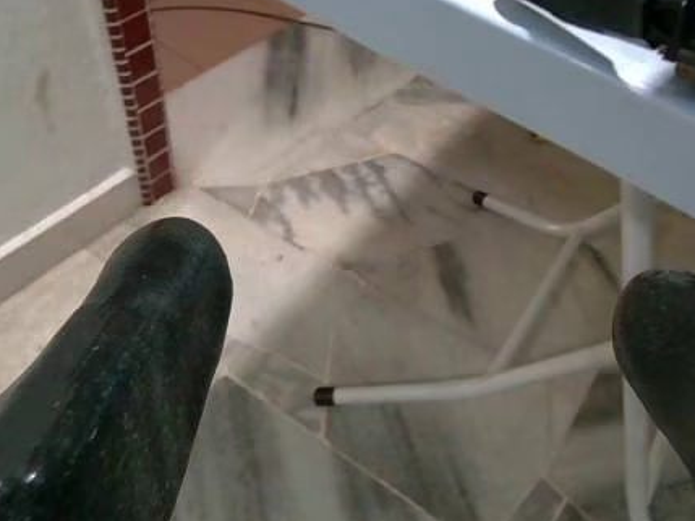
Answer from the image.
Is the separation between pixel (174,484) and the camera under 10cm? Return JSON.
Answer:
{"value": true}
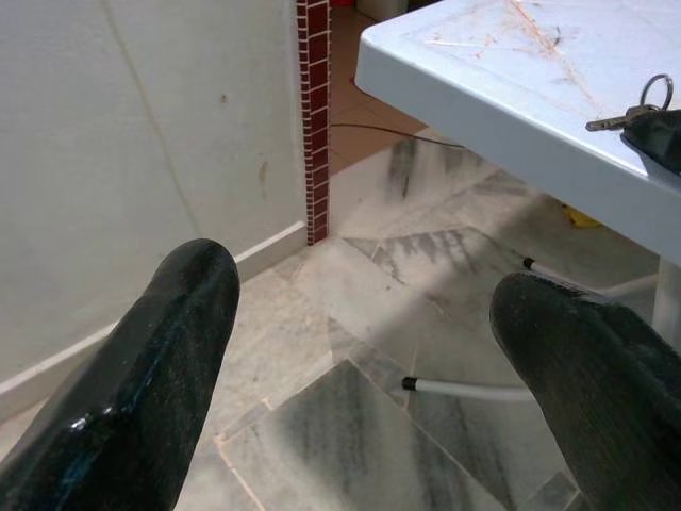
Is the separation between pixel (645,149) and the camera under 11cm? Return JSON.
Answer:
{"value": false}
